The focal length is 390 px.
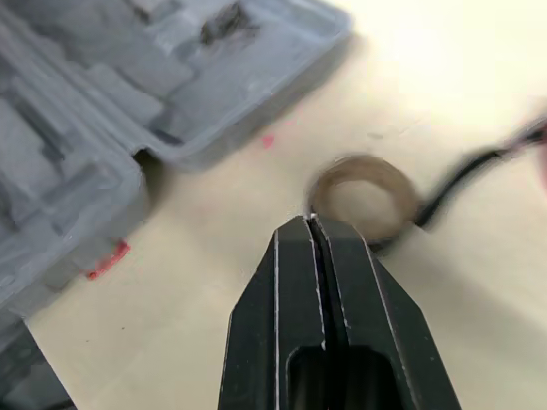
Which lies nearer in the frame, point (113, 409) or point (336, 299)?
point (336, 299)

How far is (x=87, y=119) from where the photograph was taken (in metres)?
0.18

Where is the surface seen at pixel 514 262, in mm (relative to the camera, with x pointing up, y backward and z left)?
(-22, -148, -91)

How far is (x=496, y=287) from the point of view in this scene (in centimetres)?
14.4

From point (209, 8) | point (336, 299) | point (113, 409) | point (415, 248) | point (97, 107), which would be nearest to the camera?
point (336, 299)

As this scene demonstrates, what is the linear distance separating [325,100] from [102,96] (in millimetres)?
106

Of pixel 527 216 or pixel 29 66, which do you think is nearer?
pixel 527 216

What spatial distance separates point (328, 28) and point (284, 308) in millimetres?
189

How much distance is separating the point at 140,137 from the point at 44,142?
47 millimetres

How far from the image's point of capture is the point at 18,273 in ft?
0.46

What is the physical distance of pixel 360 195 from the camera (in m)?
0.17

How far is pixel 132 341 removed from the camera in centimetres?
13.8

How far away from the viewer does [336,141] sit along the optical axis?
18.2cm

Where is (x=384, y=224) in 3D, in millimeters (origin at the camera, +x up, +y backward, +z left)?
(-8, -160, -45)

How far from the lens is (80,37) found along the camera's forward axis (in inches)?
8.79

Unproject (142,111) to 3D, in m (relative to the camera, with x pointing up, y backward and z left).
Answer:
(0.042, -0.179, 0.059)

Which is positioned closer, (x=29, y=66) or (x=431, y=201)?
(x=431, y=201)

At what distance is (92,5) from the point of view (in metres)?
0.24

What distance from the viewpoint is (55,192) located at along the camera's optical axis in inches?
6.47

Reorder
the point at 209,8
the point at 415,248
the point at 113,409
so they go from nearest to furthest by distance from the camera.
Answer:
the point at 113,409 < the point at 415,248 < the point at 209,8

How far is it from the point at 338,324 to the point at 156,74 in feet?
0.59

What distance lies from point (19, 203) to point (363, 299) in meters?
0.16

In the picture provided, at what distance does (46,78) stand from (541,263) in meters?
0.24
